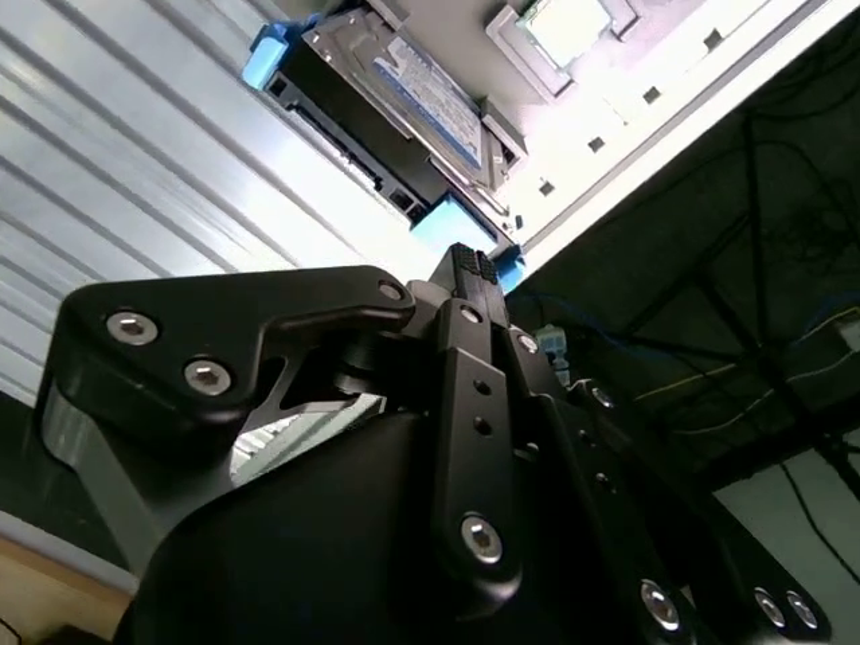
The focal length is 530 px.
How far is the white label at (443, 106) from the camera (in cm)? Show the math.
Physical span ≈ 5.6 cm
Opposite edges: (388, 51), (480, 143)
Span in the image = sqrt((480 - 388)^2 + (143 - 51)^2) = 130 px
Distance = focal length * physical span / span in the image = 530 * 5.6 / 130 = 22.8 cm
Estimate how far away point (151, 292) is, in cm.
7.9
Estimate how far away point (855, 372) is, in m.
1.392
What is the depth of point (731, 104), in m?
0.309
